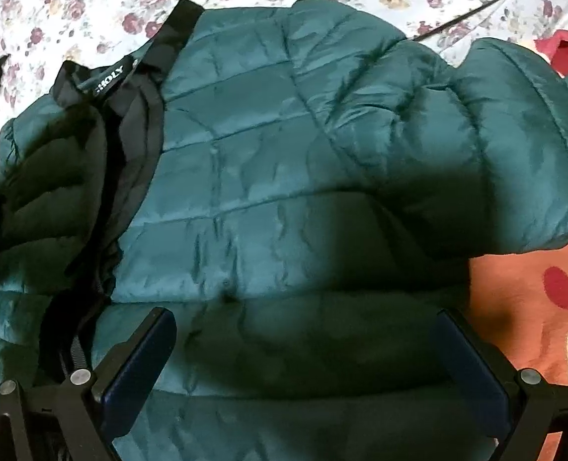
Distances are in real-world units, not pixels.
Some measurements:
Distance from the spot at <271, 377> to the spot at <386, 275>? About 6.8 centimetres.
In this picture, how far from the camera is the spot at <386, 275>? About 13.2 centimetres.
Tell me the distance from the camera to the spot at <87, 13>. About 22.6 centimetres.
From where the camera is, is the spot at <271, 377> the more distant one compared to the spot at <264, 259>? No.
how much farther is the spot at <370, 4> compared to the spot at <446, 264> About 8.8 centimetres.
How much distance lies between the spot at <370, 4> and the spot at <446, 264>, point to point? About 23.7 centimetres.
Is the spot at <365, 221> in excess of 7 centimetres from the lens? Yes.
